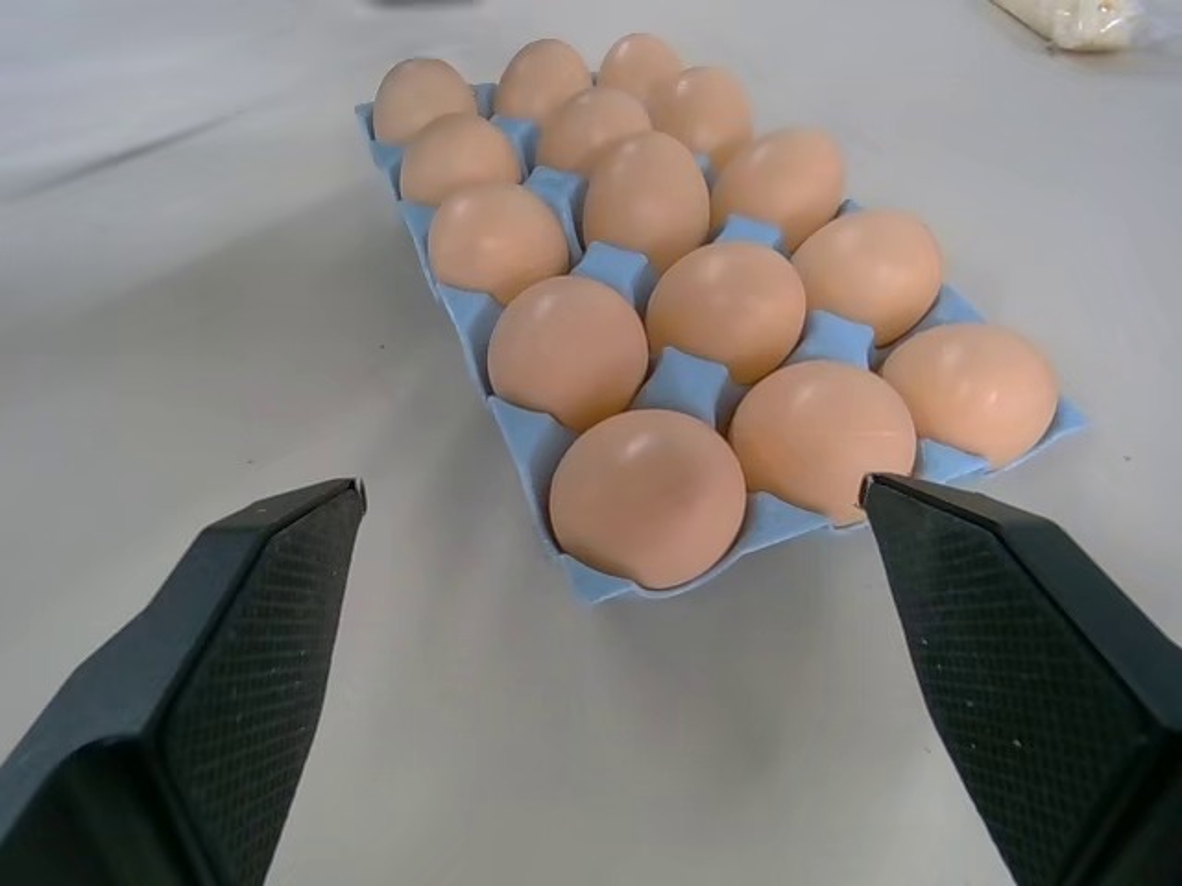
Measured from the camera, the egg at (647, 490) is 155 mm away.
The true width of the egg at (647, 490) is 42 mm.
